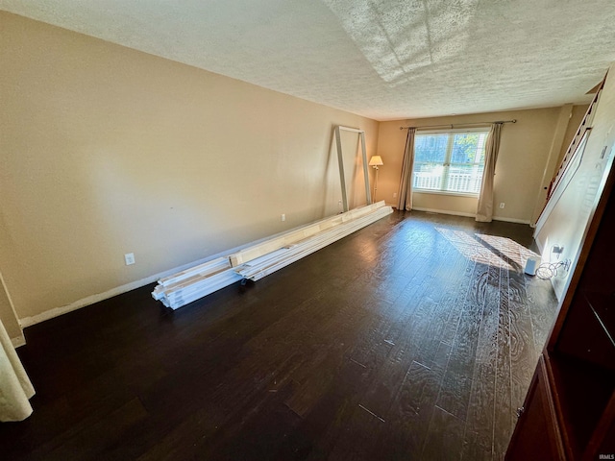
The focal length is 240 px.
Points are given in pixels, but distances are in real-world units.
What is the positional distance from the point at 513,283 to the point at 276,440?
9.55 ft

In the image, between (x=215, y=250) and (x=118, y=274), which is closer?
(x=118, y=274)

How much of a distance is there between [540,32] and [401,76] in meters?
1.22

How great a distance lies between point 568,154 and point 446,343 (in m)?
4.52

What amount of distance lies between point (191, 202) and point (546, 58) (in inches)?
152

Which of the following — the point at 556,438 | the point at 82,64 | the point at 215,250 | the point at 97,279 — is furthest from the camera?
the point at 215,250

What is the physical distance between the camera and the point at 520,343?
6.04ft

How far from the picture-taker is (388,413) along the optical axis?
1.32m

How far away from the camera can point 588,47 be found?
2068 mm

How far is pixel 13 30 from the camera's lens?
165cm

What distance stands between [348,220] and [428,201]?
274 cm

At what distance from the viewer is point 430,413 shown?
133cm

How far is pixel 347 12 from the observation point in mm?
1559

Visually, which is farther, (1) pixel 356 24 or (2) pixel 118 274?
(2) pixel 118 274

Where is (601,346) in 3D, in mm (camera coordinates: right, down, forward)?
(916, 361, 756)

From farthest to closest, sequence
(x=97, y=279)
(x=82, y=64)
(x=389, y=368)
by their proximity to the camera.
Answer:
(x=97, y=279)
(x=82, y=64)
(x=389, y=368)

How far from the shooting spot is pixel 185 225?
9.29 ft

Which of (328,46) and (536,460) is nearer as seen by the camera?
(536,460)

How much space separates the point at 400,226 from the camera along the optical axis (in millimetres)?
4984

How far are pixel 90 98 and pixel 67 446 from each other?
239 centimetres

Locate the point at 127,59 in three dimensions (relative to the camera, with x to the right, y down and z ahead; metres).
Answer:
(-1.59, -1.52, 2.14)

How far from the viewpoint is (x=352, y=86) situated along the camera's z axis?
324 cm

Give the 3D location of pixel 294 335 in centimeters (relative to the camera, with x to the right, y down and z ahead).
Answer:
(-10, 83, 190)
